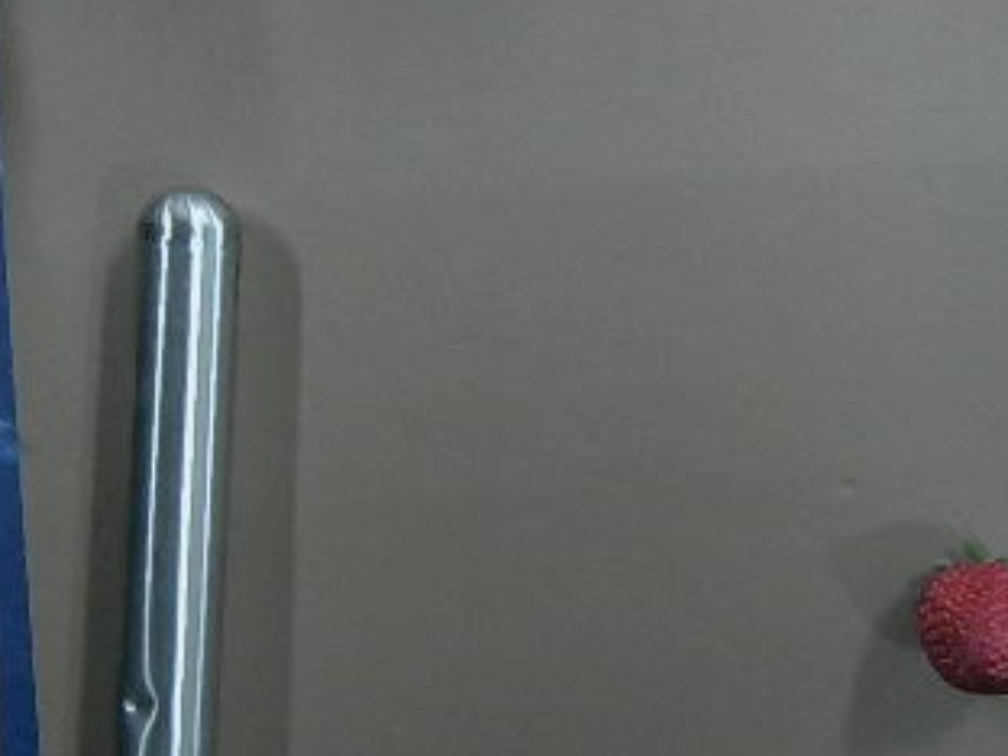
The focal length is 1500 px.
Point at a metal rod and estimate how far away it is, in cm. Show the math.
Position in the image: (189, 227)
Opposite edges: (132, 567), (222, 571)
Size in pixels = sqrt((222 - 132)^2 + (571 - 567)^2) = 90 px
True size ≈ 2.0 cm
Distance = focal length * true size / size in pixels = 1500 * 2.0 / 90 = 33.3 cm
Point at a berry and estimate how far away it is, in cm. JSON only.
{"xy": [980, 615], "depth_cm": 34.2}
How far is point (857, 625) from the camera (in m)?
0.366
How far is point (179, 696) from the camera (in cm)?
34.6
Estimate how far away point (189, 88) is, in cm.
36.1
